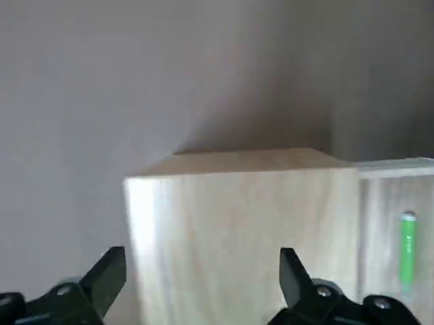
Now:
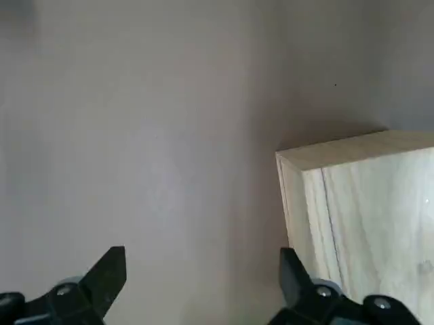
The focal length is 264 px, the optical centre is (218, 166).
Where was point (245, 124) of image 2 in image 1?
[137, 120]
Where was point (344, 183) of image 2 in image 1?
[176, 201]
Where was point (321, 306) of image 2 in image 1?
on the gripper
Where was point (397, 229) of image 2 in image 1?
[240, 267]
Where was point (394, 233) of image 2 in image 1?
[236, 271]
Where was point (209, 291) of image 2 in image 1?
hidden
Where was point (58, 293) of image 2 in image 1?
on the gripper
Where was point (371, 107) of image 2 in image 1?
[283, 118]
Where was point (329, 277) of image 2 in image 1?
[156, 312]
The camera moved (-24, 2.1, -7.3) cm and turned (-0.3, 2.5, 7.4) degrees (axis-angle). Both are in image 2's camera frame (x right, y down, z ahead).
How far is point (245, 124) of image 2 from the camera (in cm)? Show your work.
In image 1: (137, 120)
Lens distortion: small
Corrected for the turn = (137, 120) rotated by (0.3, -2.5, -7.4) degrees = (119, 130)
Shift in x = 119 − 245 = -126 px
Pixels from centre = 119 − 218 = -99 px
Depth = (focal length × move right − pixels from centre × move ahead) ÷ shift = (264 × (-24) − (-99) × (-7.3)) ÷ (-126) = (-6336 − 722.7) ÷ (-126) = -7058.7 ÷ (-126) = 56.0 cm
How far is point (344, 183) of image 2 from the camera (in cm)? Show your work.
In image 1: (176, 201)
Lens distortion: small
Corrected for the turn = (176, 201) rotated by (0.3, -2.5, -7.4) degrees = (169, 206)
Shift in x = 169 − 344 = -175 px
Pixels from centre = 169 − 218 = -49 px
Depth = (focal length × move right − pixels from centre × move ahead) ÷ shift = (264 × (-24) − (-49) × (-7.3)) ÷ (-175) = (-6336 − 357.7) ÷ (-175) = -6693.7 ÷ (-175) = 38.2 cm
